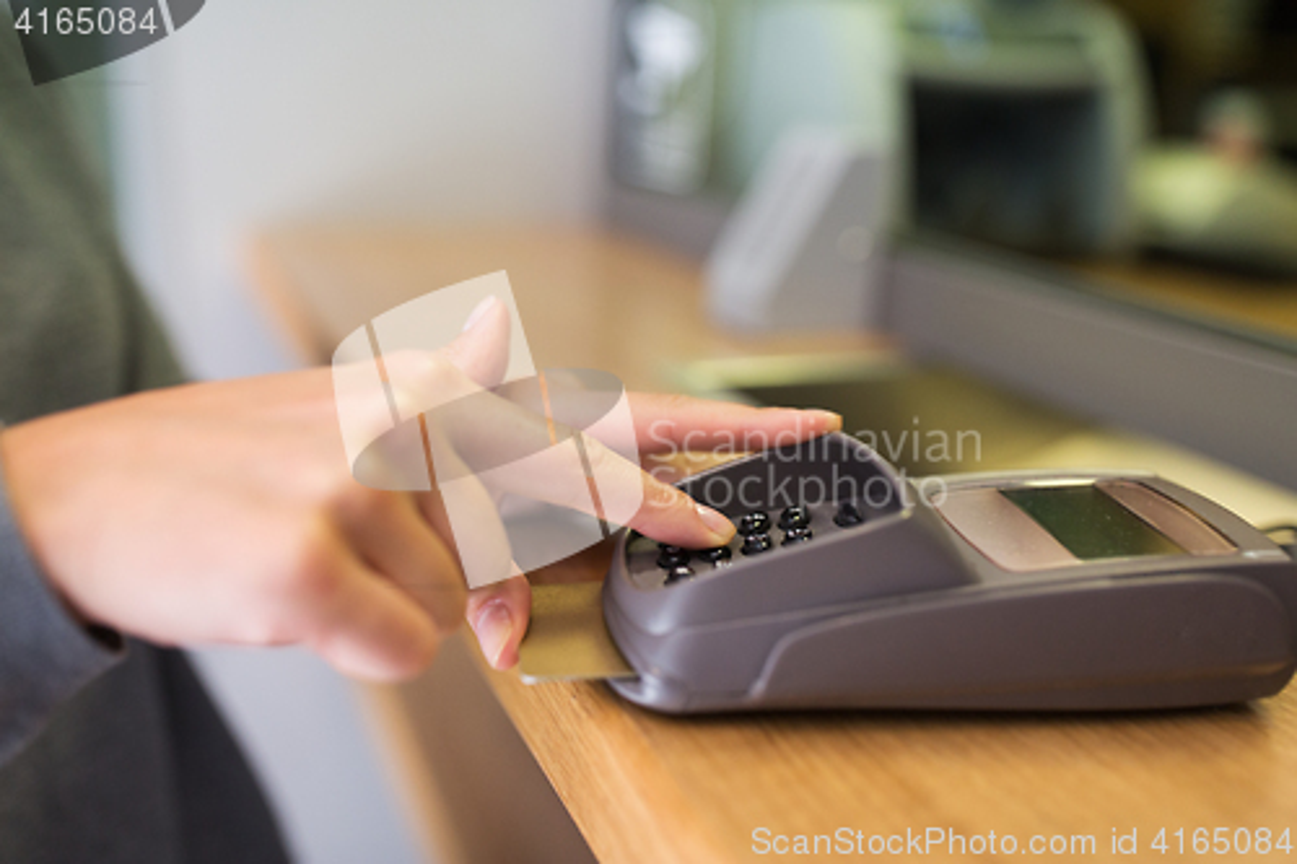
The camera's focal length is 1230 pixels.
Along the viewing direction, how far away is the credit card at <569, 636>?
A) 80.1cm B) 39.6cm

B

